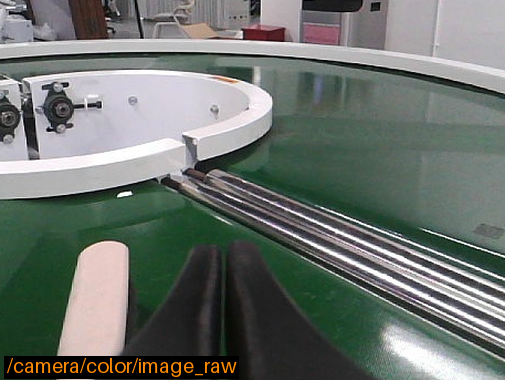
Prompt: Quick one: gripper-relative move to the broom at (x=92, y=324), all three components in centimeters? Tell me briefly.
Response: 7.3 centimeters left, 14.0 centimeters down and 15.9 centimeters forward, gripper frame.

